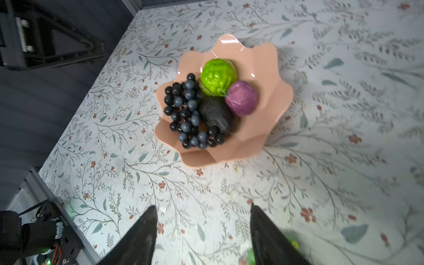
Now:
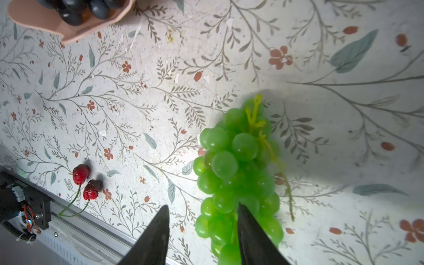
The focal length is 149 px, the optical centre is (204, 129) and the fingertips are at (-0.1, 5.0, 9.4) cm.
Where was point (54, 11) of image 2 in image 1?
[174, 134]
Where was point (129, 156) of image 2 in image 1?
[179, 238]
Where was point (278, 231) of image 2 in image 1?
out of view
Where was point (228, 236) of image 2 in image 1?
out of view
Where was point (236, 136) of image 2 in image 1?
out of view
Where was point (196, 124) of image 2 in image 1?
[242, 236]
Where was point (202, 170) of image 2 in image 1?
out of view
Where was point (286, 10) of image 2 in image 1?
[312, 188]
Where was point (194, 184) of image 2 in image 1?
out of view
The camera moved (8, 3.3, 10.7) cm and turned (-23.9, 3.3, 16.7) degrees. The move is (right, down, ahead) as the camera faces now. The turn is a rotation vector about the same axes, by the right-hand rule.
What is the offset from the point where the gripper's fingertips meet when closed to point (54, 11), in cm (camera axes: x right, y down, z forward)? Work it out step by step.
Match in image 1: (174, 134)
Lens distortion: small
With the camera's turn undone = (174, 134) rotated by (23.9, -3.3, -16.7) degrees = (156, 80)
Shift in x = 156 - 54 = 102 px
Pixels from centre = 156 - 204 = -48 px
Depth = (focal length · move right - pixels from centre · move ahead) / shift = (149 · 8 - (-48) · 10.7) / 102 = (1192 - (-513.6)) / 102 = 1705.6 / 102 = 16.7 cm
Right of the camera ≈ -16.9 cm
Down from the camera ≈ -12.4 cm
Offset = (right, down, depth) - fingertips = (-16.9, -12.4, 16.7) - (-0.1, 5.0, 9.4) = (-16.8, -17.4, 7.3) cm
Between the fingers? no
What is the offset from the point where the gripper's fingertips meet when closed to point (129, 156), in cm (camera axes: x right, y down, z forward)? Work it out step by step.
Match in image 1: (179, 238)
Lens distortion: small
With the camera's turn undone = (179, 238) rotated by (23.9, -3.3, -16.7) degrees = (194, 165)
Shift in x = 194 - 129 = 65 px
Pixels from centre = 194 - 204 = -10 px
Depth = (focal length · move right - pixels from centre · move ahead) / shift = (149 · 8 - (-10) · 10.7) / 65 = (1192 - (-107)) / 65 = 1299 / 65 = 20.0 cm
Right of the camera ≈ -10.0 cm
Down from the camera ≈ 3.4 cm
Offset = (right, down, depth) - fingertips = (-10.0, 3.4, 20.0) - (-0.1, 5.0, 9.4) = (-9.9, -1.6, 10.6) cm
Between the fingers? no
